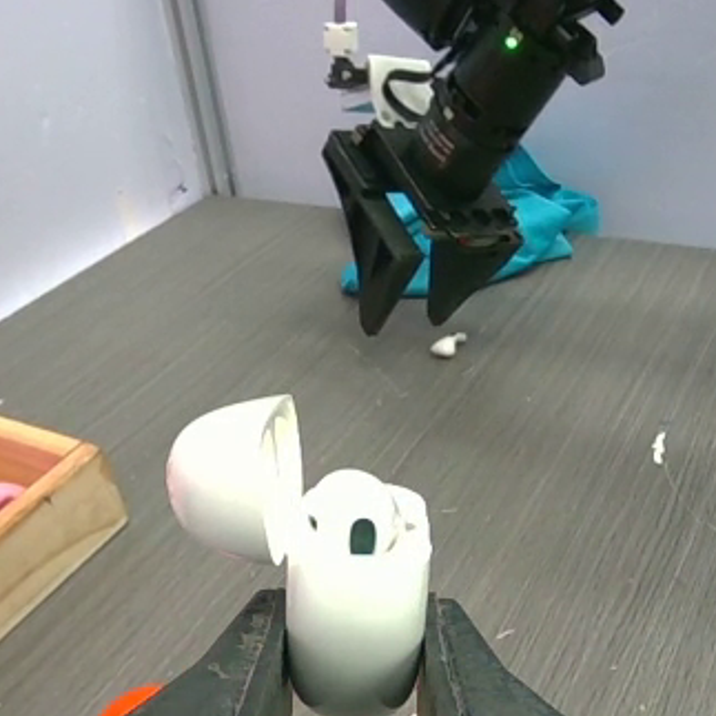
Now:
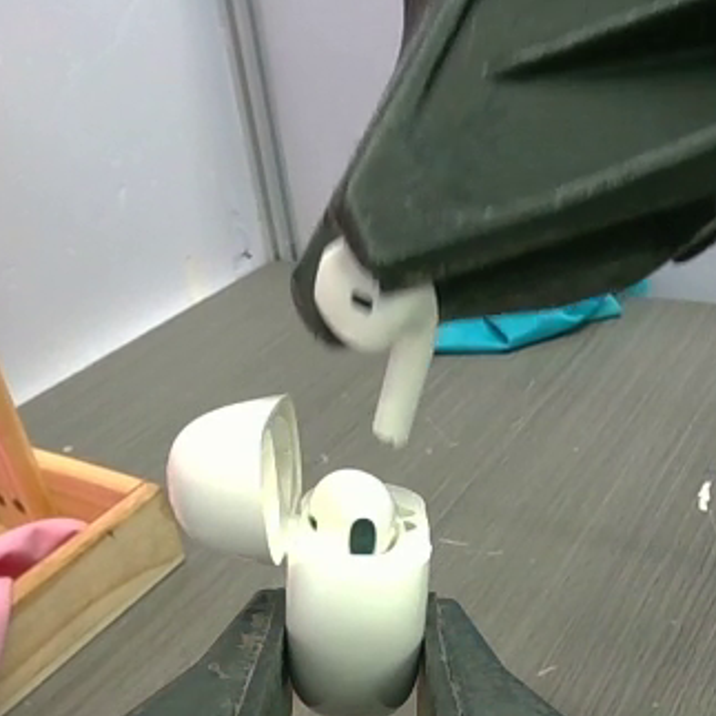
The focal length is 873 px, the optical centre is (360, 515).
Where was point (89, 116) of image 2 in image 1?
[5, 37]
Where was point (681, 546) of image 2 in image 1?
[637, 500]
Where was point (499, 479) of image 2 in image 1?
[452, 432]
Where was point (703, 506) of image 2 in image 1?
[658, 458]
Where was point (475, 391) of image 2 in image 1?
[424, 337]
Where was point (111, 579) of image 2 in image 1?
[51, 547]
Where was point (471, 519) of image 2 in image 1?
[423, 475]
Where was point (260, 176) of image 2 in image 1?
[193, 103]
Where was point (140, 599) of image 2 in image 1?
[82, 566]
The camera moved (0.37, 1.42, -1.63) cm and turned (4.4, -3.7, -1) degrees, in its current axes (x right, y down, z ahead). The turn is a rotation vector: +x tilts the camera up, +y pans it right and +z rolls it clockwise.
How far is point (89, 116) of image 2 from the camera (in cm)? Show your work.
In image 1: (5, 37)
Lens distortion: small
Corrected for the turn = (5, 37) rotated by (-4.4, 3.7, 1) degrees = (88, 125)
Shift in y = 125 - 116 = 9 px, too small to triangulate
Depth by eye ≈ 77.0 cm
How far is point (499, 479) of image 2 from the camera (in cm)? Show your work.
In image 1: (452, 432)
Lens distortion: small
Corrected for the turn = (452, 432) rotated by (-4.4, 3.7, 1) degrees = (510, 501)
Shift in y = 501 - 479 = 22 px
Pixels from centre = 501 - 515 = -14 px
Depth = (focal length · move down - pixels from centre · move ahead) / shift = (873 · 1.42 - (-14) · (-1.63)) / 22 = (1239.66 - 22.82) / 22 = 1216.84 / 22 = 55.3 cm
